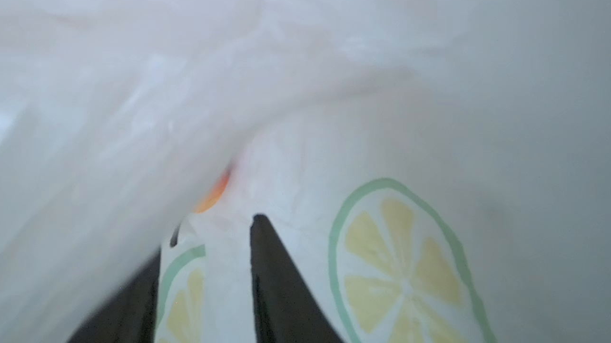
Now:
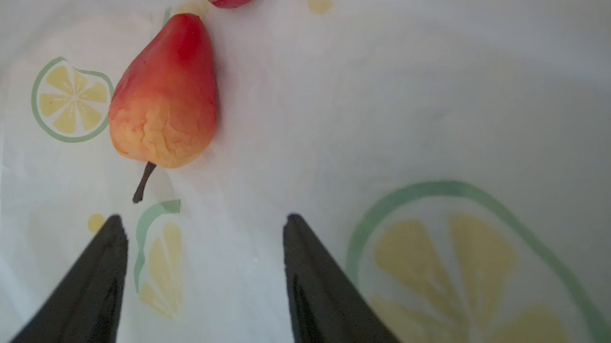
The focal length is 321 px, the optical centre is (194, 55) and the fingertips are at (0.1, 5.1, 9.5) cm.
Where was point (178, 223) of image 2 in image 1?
[202, 266]
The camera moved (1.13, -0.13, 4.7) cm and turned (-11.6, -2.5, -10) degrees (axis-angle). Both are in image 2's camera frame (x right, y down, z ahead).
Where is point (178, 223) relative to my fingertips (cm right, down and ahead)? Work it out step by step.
In image 1: (202, 266)
Lens distortion: small
Without the rotation = (202, 266) rotated by (11.6, 2.5, 10) degrees = (187, 183)
Shift in y = 183 - 223 = -40 px
Pixels from centre = 183 - 55 = 128 px
Depth = (focal length · move down - pixels from centre · move ahead) / shift = (321 · (-0.13) - 128 · 4.7) / (-40) = (-41.73 - 601.6) / (-40) = -643.33 / (-40) = 16.1 cm
Right of the camera ≈ -0.8 cm
Down from the camera ≈ 7.9 cm
Offset = (right, down, depth) - fingertips = (-0.8, 7.9, 16.1) - (0.1, 5.1, 9.5) = (-0.9, 2.8, 6.6) cm
Between the fingers? no
